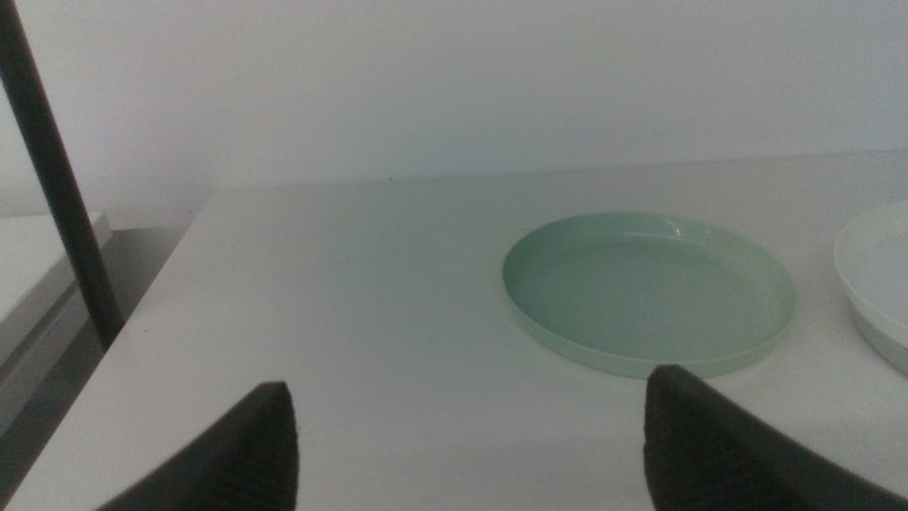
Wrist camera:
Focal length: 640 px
Which border of the image, right or left, is farther from the mint green bowl at (644, 290)? -> left
Which half of the photo could be discarded by mistake without losing the mint green bowl at (644, 290), right or left? -> left
